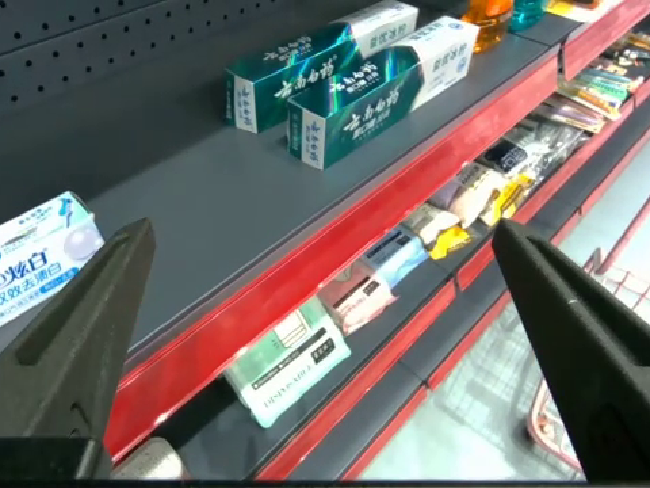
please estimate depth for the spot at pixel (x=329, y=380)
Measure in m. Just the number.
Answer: 0.684
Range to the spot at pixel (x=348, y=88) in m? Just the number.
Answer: 0.347
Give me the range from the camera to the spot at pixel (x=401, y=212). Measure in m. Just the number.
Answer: 0.376
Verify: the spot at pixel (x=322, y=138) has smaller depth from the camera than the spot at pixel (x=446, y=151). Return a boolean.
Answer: true
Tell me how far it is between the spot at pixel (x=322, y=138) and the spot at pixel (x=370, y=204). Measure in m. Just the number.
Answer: 0.061
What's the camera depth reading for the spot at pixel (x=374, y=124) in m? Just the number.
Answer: 0.370
